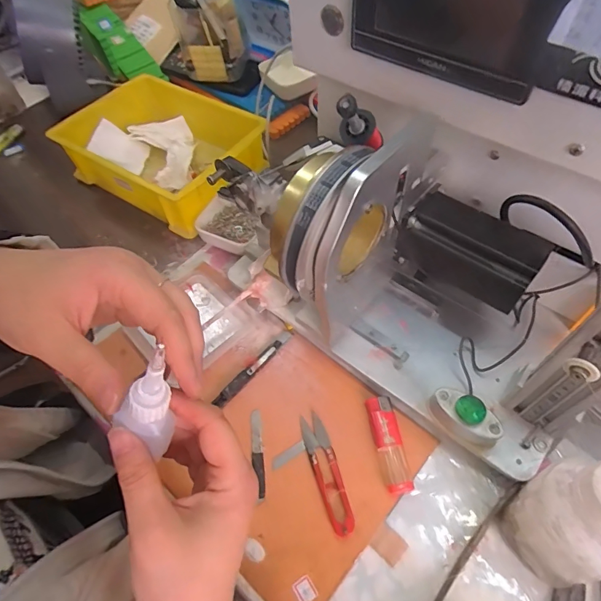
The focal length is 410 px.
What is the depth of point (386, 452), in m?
0.360
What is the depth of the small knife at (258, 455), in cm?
37.1
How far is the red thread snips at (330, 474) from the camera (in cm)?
35.7
